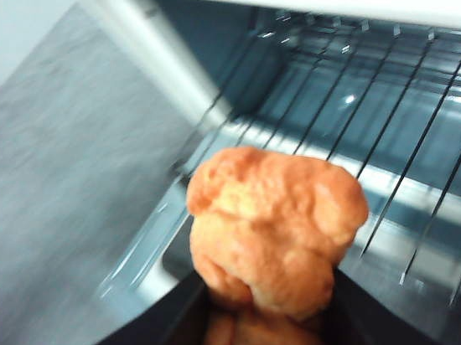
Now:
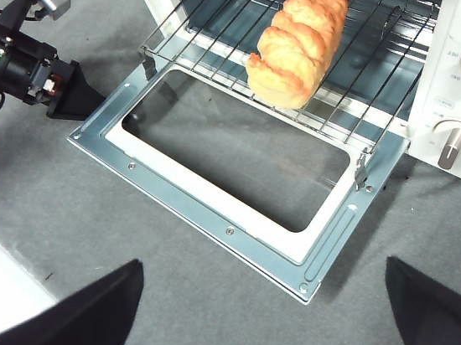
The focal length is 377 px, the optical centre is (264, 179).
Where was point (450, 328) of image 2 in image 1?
on the gripper
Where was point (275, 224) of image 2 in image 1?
out of view
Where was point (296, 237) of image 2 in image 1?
out of view
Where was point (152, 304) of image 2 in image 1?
out of view
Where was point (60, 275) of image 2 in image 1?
out of view
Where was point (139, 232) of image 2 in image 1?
out of view
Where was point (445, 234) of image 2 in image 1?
out of view
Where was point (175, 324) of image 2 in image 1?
out of view
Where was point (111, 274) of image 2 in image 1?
on the gripper
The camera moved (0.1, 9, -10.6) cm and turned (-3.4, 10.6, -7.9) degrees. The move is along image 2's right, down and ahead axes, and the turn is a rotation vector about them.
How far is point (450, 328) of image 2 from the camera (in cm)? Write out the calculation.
In image 1: it moves with the camera, so can't triangulate
Depth ~ 8.6 cm
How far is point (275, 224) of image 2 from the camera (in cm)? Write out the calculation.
In image 1: out of view, so can't triangulate
Depth ~ 32.4 cm
